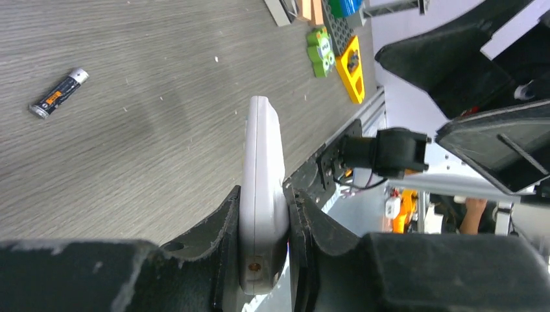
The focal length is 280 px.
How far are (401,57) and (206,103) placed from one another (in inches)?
7.35

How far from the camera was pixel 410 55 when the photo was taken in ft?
0.695

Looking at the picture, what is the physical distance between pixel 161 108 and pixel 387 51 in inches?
7.65

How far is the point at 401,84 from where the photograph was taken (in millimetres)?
745

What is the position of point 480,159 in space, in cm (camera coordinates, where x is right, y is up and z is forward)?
(12.9, -0.2, 17.4)

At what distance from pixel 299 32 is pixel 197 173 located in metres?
0.272

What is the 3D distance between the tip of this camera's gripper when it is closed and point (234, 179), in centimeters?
19.1

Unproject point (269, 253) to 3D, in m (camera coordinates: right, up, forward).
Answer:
(-0.002, -0.035, 0.101)

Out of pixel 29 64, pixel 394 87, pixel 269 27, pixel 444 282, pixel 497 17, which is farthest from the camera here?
pixel 394 87

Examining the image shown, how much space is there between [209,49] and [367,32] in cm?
49.4

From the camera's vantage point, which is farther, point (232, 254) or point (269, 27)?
point (269, 27)

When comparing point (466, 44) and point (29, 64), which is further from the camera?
point (466, 44)

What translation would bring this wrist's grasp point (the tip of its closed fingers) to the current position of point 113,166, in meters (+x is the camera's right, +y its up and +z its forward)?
(-0.126, 0.010, 0.073)

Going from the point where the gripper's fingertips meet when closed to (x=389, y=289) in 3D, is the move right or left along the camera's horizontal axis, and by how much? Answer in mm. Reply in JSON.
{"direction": "right", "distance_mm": 17}

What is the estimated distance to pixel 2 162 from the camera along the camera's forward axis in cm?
17.1

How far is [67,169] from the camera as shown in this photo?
198mm

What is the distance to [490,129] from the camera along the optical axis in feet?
0.506

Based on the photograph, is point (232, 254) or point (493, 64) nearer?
point (232, 254)

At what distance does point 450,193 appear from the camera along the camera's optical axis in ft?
2.551

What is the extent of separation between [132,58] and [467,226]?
65.14 inches

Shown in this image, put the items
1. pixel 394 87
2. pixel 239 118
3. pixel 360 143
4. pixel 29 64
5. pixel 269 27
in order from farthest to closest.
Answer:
pixel 394 87 > pixel 360 143 > pixel 269 27 > pixel 239 118 > pixel 29 64

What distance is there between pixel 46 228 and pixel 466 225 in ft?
5.511

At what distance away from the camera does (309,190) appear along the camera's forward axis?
47.7 centimetres

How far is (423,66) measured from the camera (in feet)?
0.730

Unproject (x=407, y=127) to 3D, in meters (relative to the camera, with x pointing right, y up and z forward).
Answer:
(0.372, 0.083, 0.783)

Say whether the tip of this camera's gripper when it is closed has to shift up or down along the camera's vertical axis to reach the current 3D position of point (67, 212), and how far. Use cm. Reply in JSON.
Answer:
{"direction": "down", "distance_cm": 2.2}

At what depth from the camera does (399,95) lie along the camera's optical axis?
0.760 meters
